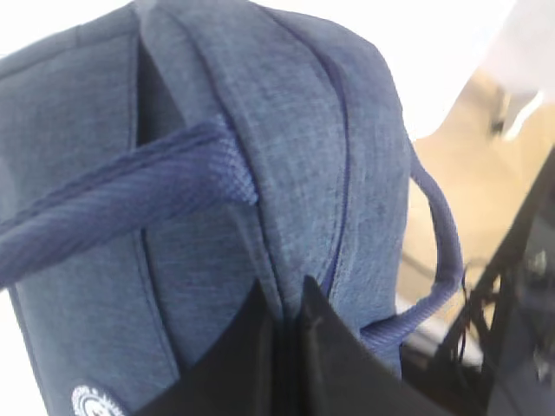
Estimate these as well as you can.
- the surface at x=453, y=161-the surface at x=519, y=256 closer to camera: the surface at x=519, y=256
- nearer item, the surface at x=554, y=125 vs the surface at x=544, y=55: the surface at x=544, y=55
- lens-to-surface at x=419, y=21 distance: 0.46 m
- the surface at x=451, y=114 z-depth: 1.39 m
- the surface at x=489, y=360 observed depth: 0.51 m
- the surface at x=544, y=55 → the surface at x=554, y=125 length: 0.48 m
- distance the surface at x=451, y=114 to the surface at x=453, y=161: 0.15 m
